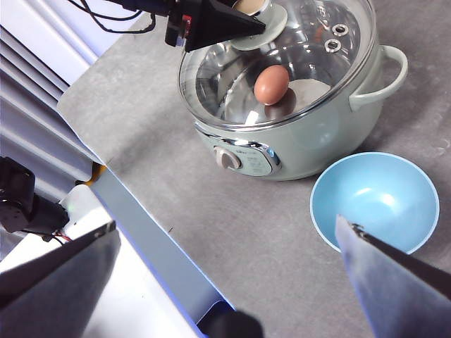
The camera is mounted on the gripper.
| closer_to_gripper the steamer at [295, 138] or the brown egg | the steamer |
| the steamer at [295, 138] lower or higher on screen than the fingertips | higher |
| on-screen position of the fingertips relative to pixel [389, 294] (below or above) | above |
